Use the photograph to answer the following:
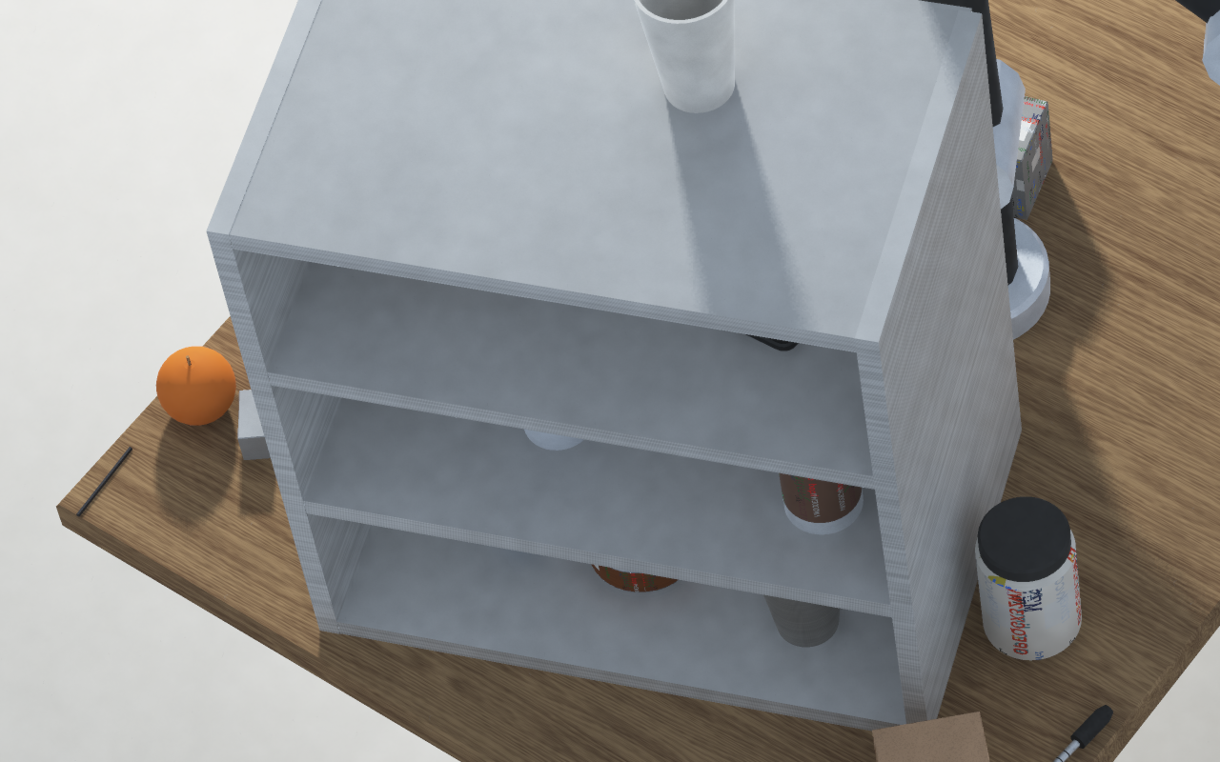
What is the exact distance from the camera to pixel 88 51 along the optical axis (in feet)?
18.470

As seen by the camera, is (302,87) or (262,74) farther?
(262,74)

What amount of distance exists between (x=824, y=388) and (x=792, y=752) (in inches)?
13.89

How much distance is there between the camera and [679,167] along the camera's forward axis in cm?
386.1

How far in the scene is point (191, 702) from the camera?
5169 millimetres

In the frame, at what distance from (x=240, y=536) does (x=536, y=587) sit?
0.241 metres

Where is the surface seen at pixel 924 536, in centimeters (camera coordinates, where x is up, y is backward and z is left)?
(-11.0, -401.4, -22.1)

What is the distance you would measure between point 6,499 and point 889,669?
138.0 centimetres

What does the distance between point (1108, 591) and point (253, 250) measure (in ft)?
2.434

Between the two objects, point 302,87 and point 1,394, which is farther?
point 1,394

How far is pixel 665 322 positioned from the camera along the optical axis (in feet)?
13.083

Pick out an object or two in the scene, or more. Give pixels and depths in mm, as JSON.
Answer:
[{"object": "plug", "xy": [1087, 731], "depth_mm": 4136}]

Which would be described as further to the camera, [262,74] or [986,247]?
[262,74]

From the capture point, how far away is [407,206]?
12.692 feet

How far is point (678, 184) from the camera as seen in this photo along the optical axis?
12.641 feet

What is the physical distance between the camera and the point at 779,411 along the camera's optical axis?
393.3 cm

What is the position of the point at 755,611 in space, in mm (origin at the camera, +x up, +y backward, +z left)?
(-171, -4226, -108)

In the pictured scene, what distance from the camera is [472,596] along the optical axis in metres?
4.262
